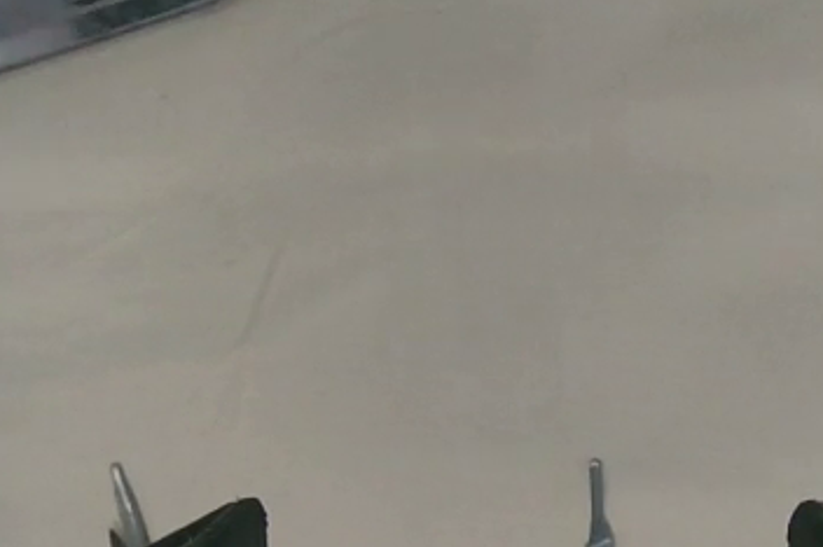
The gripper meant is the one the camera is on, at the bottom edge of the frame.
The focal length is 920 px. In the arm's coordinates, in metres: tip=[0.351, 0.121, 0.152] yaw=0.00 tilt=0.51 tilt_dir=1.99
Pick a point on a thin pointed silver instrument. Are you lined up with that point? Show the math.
Thin pointed silver instrument: at (602, 538)
Where the gripper would land: (637, 287)
Error right in the picture ≈ -0.008 m
Error up in the picture ≈ -0.091 m
Picture right, in the arm's axes = (cos(yaw), sin(yaw)) = (cos(0.00), sin(0.00)) = (1.000, 0.000)
Picture up, in the arm's axes = (-sin(yaw), cos(yaw)) = (0.000, 1.000)
Move = error right × picture right + error up × picture up = -0.008 × (1.000, 0.000) + (-0.091) × (0.000, 1.000) = (-0.008, -0.091) m
Goal = tip + move = (0.351, 0.121) + (-0.008, -0.091) = (0.343, 0.030) m
Distance to move = √((-0.008)² + (-0.091)²) = 0.091 m
Lined up (within 0.02 m)? 0.091 ≥ 0.02, so no
